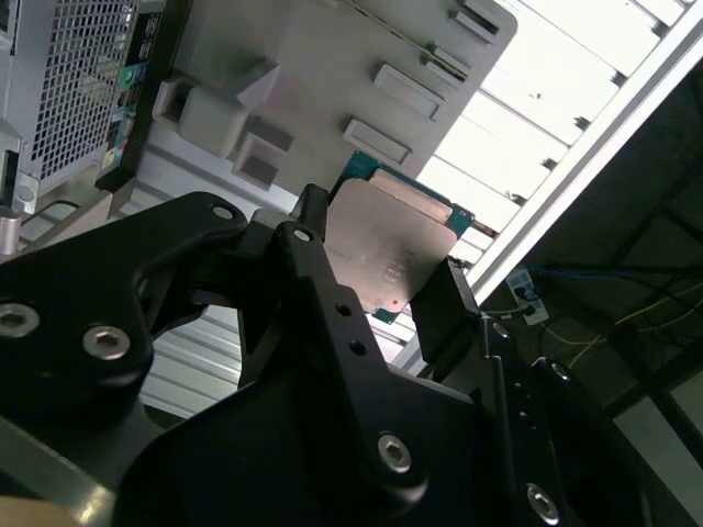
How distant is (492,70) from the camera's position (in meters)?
0.340

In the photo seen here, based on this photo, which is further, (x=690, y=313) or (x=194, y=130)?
(x=690, y=313)

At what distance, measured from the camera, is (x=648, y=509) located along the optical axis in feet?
0.263

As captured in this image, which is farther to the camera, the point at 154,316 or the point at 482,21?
the point at 482,21

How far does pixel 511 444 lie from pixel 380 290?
0.082 meters

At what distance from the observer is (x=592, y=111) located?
355mm

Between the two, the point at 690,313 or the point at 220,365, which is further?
the point at 690,313

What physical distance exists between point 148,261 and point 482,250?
38.5 cm

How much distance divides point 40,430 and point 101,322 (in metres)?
0.016

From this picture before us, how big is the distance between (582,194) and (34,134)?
1.317 metres

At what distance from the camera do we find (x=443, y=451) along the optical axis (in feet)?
0.244

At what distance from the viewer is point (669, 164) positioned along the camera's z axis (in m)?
1.189

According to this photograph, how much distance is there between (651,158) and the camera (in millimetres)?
1184

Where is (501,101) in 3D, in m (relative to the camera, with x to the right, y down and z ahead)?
(0.123, -0.130, 0.352)

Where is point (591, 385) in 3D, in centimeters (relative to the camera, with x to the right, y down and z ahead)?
(93.3, 48.2, 166.3)

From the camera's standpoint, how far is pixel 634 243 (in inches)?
51.77

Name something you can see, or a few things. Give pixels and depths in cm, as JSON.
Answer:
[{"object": "cpu", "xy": [390, 235], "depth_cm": 14.1}]

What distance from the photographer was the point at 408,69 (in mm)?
334
